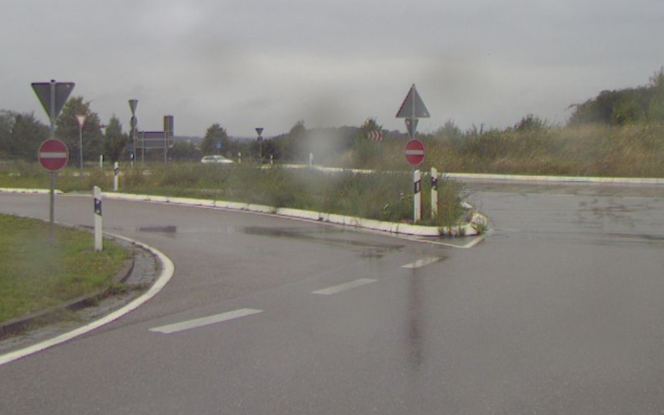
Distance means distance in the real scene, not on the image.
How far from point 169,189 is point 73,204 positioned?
14828 mm

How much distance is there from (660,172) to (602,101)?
22.0 metres

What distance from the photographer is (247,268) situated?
11400 millimetres

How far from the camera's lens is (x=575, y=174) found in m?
35.5

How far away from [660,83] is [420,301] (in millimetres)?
37906

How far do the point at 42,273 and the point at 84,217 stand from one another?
579cm

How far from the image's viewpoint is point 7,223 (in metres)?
19.2

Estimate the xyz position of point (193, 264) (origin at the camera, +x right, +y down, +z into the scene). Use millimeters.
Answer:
(-1928, 767, 11739)

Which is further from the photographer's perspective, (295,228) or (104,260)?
(295,228)

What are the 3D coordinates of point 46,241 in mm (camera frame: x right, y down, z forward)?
(-5255, 631, 15153)

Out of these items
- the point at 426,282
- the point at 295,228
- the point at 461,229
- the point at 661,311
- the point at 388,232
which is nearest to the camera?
the point at 661,311

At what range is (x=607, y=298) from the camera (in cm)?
949

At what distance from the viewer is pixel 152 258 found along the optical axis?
12.0 meters

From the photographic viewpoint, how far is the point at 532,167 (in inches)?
1435

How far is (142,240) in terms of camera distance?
15480 millimetres

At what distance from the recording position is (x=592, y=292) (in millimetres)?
9950

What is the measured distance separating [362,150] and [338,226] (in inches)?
1031

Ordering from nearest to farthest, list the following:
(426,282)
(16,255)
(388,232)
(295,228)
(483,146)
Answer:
1. (16,255)
2. (388,232)
3. (426,282)
4. (295,228)
5. (483,146)

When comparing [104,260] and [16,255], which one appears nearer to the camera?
[104,260]

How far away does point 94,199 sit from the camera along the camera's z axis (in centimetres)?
1409

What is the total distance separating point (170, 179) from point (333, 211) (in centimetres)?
1006

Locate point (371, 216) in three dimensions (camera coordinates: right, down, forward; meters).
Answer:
(0.84, 0.18, 19.66)

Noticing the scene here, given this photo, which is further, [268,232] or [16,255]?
[268,232]
